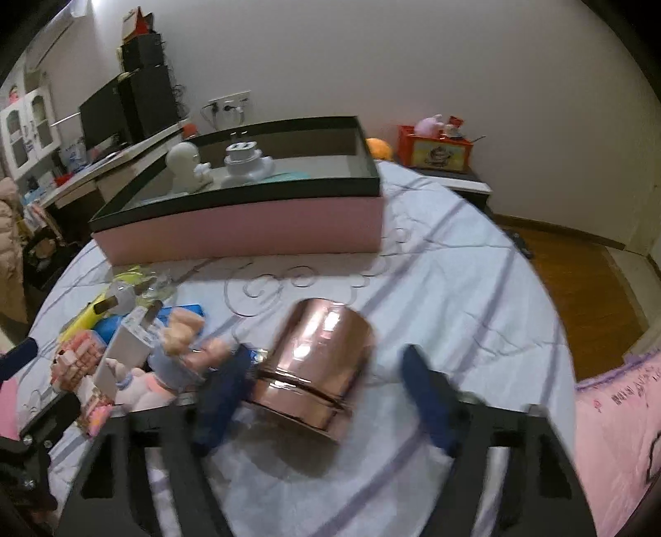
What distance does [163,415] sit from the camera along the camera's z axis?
6.1cm

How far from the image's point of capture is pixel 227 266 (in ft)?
0.61

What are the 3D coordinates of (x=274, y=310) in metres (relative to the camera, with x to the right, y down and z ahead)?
(-0.031, 0.017, 0.154)

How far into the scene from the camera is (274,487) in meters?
0.09

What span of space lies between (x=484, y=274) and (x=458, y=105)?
1.28 m

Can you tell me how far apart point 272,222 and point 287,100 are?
119.5cm

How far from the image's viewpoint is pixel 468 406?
0.07 metres

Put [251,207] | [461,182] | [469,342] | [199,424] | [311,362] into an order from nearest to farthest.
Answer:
1. [199,424]
2. [311,362]
3. [469,342]
4. [251,207]
5. [461,182]

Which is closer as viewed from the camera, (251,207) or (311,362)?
(311,362)

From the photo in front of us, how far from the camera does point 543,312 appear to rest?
0.13 m

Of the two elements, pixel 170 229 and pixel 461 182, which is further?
pixel 461 182

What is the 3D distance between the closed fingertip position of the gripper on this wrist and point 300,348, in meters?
0.04

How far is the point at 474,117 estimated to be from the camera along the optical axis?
36.93 inches

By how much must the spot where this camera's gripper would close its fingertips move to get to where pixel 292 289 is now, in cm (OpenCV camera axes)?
(-2.2, -3.3, 3.5)

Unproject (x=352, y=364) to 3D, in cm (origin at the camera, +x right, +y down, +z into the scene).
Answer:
(1.1, 3.3, 9.9)

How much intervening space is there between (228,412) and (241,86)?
1385 mm

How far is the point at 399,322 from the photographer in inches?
5.50

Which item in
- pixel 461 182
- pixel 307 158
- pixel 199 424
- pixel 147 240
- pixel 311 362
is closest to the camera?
pixel 199 424

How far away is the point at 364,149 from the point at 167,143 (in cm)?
117.9

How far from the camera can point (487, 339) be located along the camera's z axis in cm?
12.4

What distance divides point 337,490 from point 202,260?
188mm

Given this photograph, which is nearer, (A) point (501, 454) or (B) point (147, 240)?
(A) point (501, 454)

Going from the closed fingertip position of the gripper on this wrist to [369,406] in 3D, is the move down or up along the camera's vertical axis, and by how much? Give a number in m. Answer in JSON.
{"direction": "down", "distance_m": 0.021}

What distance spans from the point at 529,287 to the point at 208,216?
243 mm

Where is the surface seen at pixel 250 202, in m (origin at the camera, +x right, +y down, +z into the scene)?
(-0.049, -0.053, 0.157)

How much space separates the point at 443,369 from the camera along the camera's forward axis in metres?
0.12

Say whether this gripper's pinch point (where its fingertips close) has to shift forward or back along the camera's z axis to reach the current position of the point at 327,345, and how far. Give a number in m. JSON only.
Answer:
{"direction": "back", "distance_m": 0.031}
